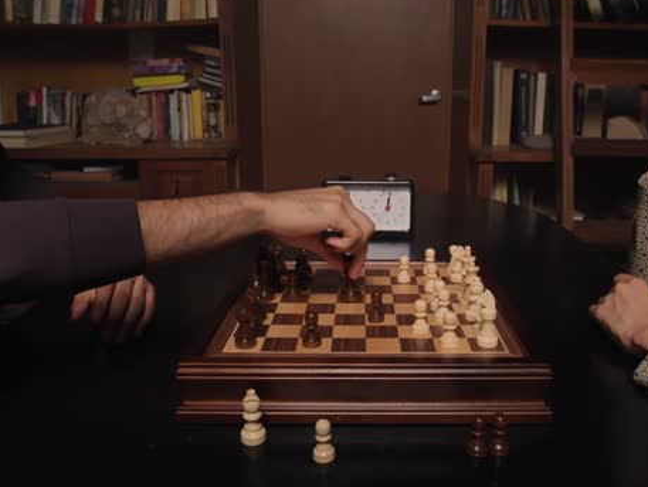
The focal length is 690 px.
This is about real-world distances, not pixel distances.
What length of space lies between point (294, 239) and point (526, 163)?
9.12 feet

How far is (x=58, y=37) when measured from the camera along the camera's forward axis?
3911mm

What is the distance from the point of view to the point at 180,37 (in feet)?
12.6

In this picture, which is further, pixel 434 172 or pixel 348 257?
pixel 434 172

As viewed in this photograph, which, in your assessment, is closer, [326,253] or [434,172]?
[326,253]

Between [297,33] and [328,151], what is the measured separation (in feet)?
2.19

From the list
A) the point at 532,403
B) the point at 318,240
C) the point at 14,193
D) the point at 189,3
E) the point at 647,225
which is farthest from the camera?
the point at 189,3

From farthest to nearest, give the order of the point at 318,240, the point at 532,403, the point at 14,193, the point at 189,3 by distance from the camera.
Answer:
the point at 189,3, the point at 14,193, the point at 318,240, the point at 532,403

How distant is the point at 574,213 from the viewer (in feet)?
11.2

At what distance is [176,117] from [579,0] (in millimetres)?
2098

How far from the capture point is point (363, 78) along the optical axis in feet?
12.7

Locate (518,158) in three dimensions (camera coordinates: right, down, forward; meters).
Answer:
(0.92, -0.41, 3.26)

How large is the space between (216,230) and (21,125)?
300 centimetres

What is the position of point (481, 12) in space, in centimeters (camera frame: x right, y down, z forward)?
(75, -110, 327)

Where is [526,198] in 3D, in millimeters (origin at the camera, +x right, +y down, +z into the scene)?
(1056, -236, 3562)

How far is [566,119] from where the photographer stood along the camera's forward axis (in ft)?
10.2

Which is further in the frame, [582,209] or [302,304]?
[582,209]

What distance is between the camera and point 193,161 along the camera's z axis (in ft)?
11.1

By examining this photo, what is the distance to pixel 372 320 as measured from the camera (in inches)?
42.3

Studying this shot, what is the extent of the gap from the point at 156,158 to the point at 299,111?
92cm

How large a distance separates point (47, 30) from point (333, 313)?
335cm

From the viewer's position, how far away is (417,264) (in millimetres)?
1406

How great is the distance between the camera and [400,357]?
887 mm
